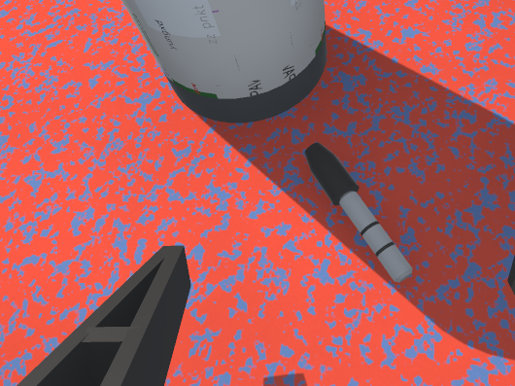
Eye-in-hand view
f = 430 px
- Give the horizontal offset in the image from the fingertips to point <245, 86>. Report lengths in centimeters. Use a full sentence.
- The side offset from the fingertips to point <245, 86> works out to 2.9cm to the left.
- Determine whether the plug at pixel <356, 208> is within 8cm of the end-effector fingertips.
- yes
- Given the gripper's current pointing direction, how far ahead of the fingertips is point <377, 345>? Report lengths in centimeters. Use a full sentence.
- Point <377, 345> lies ahead of the gripper tips, along the gripper axis, by 0.6cm.
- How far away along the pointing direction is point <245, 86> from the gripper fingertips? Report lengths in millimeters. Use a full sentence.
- Along the gripper's pointing direction, point <245, 86> lies ahead of the fingertips by 59mm.
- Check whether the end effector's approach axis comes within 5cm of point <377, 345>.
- yes
